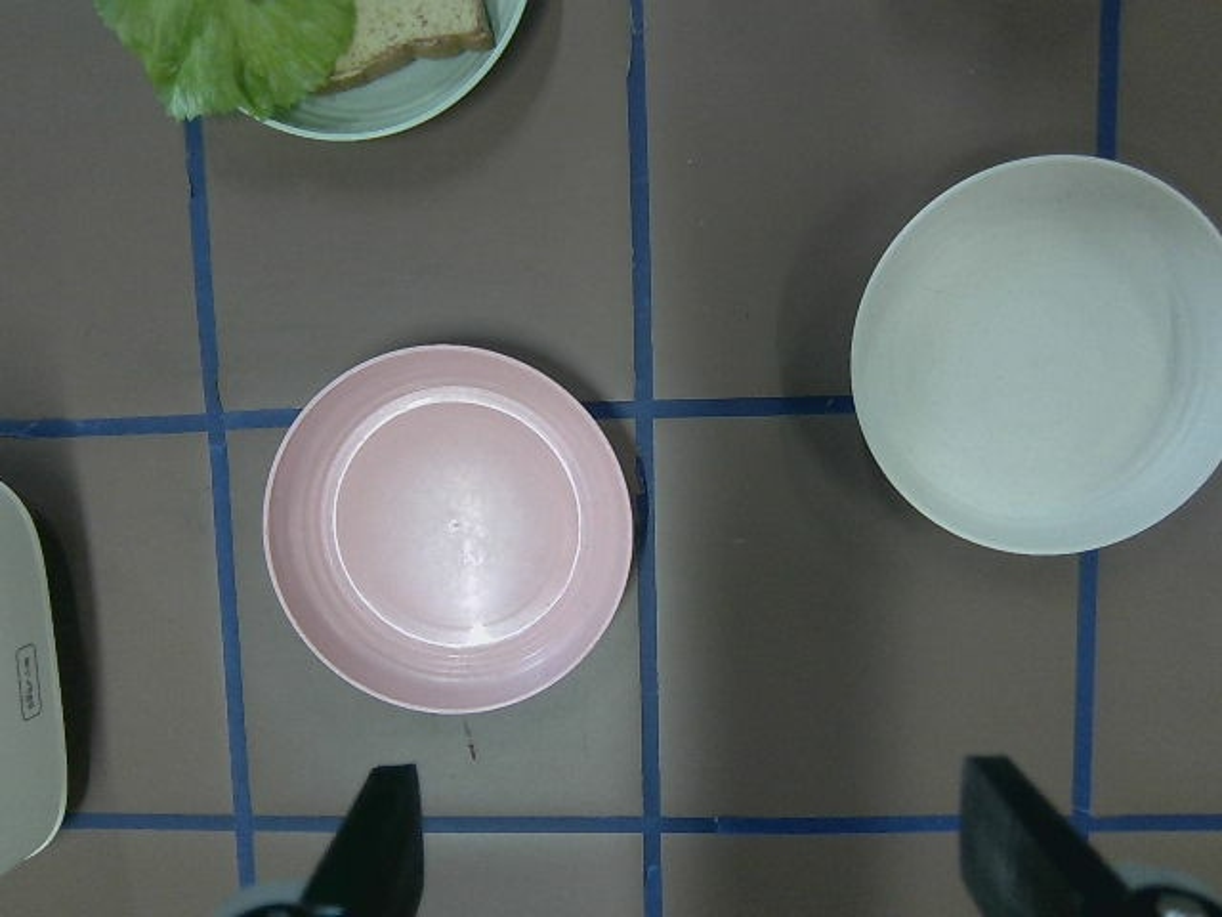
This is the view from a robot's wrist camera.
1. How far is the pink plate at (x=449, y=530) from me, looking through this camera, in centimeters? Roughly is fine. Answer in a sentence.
From the lens, the pink plate at (x=449, y=530) is about 50 cm away.
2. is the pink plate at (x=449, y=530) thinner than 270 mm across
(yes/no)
Yes.
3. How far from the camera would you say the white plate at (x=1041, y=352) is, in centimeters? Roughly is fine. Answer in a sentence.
The distance between the lens and the white plate at (x=1041, y=352) is 47 cm.
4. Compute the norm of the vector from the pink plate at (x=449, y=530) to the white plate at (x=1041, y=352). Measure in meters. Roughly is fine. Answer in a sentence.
The 3D distance between the pink plate at (x=449, y=530) and the white plate at (x=1041, y=352) comes to 0.34 m.
